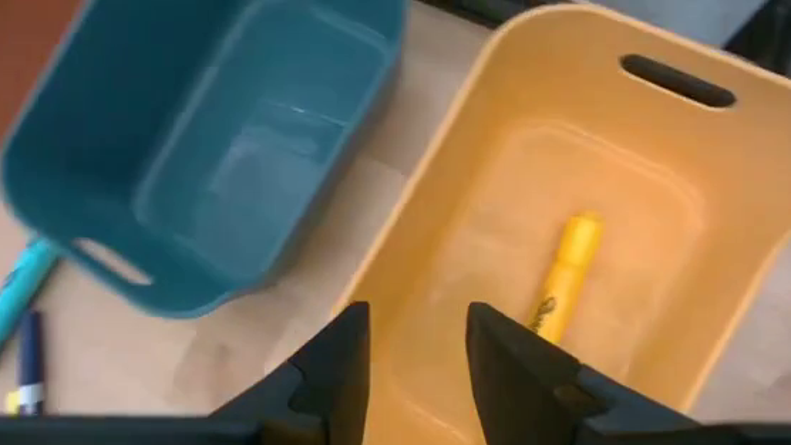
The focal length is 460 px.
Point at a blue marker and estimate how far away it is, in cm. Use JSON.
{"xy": [39, 259], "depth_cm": 29.1}
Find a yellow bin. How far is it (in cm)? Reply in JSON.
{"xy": [572, 135], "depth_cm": 24.8}
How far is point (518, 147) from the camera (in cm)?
25.4
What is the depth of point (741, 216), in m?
0.214
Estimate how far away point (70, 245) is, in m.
0.220
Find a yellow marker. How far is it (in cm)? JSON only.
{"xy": [554, 309], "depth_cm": 22.6}
